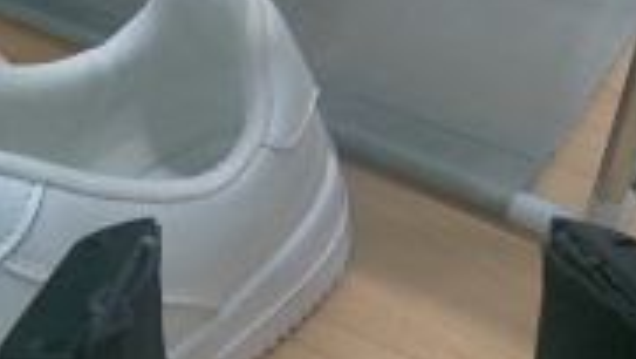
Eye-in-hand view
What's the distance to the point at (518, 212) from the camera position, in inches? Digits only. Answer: 10
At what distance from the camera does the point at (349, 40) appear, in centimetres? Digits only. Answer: 35
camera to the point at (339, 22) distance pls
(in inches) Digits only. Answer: 14
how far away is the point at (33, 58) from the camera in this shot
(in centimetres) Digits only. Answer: 36
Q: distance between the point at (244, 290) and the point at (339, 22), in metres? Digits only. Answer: 0.18
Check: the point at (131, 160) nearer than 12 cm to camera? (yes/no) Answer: No.
